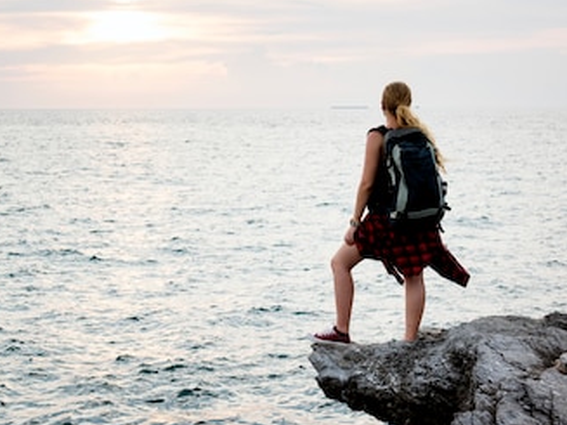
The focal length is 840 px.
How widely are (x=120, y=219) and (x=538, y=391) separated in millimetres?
43790

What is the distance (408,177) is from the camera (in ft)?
32.7

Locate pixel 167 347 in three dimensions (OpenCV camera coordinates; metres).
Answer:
(-3.08, 3.58, 22.17)

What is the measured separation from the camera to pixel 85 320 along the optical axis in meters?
25.1

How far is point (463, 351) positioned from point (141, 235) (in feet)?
116

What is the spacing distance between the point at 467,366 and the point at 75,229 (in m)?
38.8

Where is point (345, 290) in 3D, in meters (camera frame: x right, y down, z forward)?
(0.77, 0.97, 10.60)

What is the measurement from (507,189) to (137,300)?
148 ft

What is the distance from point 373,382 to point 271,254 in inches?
1075

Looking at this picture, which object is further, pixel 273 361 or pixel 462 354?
pixel 273 361

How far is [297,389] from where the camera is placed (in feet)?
62.2

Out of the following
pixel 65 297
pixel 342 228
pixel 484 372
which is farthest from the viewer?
pixel 342 228

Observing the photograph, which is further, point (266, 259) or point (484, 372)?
point (266, 259)

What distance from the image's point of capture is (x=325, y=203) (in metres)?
59.5

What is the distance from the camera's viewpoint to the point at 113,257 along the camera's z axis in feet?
120

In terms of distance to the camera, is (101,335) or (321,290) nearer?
(101,335)

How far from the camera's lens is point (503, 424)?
328 inches

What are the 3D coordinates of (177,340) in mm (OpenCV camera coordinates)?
(-2893, 3495, 22853)

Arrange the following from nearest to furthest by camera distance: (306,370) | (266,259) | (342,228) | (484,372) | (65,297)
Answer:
(484,372), (306,370), (65,297), (266,259), (342,228)

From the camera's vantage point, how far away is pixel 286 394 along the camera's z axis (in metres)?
18.6

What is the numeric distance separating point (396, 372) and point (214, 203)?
1956 inches

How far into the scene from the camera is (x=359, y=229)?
34.1 ft

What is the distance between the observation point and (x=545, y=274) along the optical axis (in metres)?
32.5
